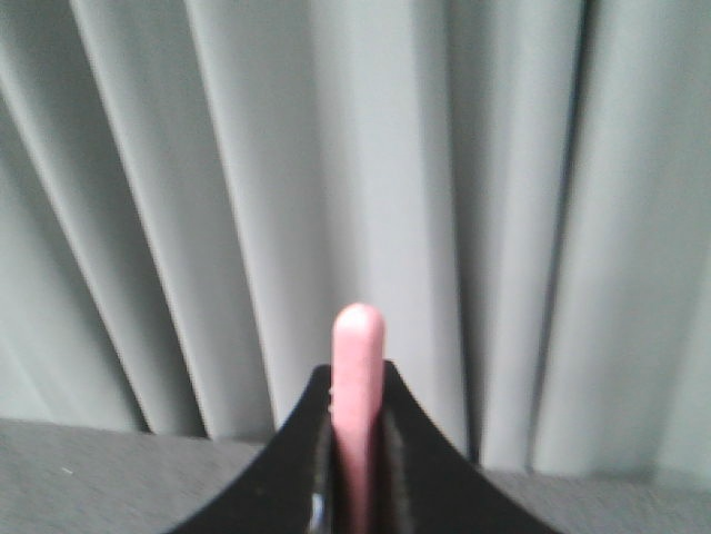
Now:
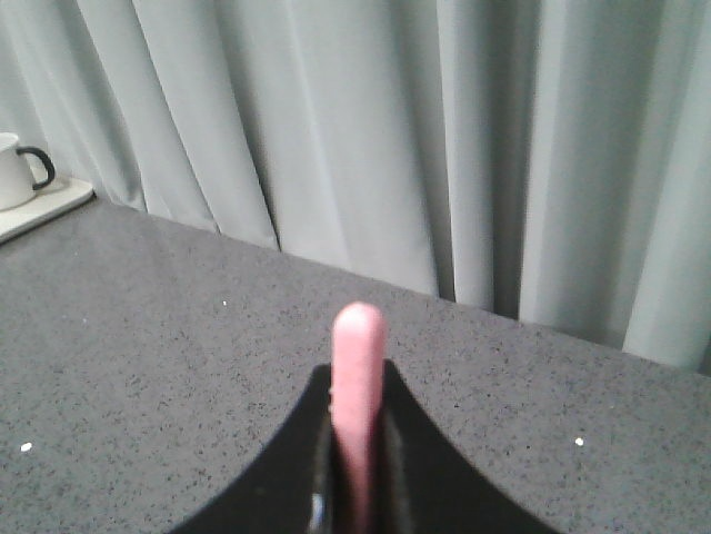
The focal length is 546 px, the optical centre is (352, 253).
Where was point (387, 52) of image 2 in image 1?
[29, 238]
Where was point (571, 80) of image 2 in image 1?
[170, 250]
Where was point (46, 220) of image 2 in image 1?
out of view
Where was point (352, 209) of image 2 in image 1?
[36, 365]
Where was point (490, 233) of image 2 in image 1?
[160, 363]
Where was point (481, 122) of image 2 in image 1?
[122, 283]
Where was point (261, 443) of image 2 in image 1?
out of view
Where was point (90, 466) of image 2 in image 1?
out of view
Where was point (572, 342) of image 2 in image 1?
[235, 440]
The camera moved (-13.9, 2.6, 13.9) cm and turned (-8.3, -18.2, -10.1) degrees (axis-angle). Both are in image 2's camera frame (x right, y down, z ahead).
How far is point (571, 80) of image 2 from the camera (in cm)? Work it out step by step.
Same point in image 1: (170, 250)
Lens distortion: small
Without the rotation = (170, 250) rotated by (8.3, 18.2, 10.1) degrees = (358, 156)
Disparity in x = 358 − 571 = -213 px
Pixels from centre = 358 − 352 = 6 px
Depth = (focal length × move right − pixels from centre × move ahead) ÷ disparity = (546 × (-13.9) − 6 × 13.9) ÷ (-213) = (-7589.4 − 83.4) ÷ (-213) = -7672.8 ÷ (-213) = 36.0 cm
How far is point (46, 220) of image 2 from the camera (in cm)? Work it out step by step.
Same point in image 1: out of view, so can't triangulate
Estimated depth ≈ 75.2 cm
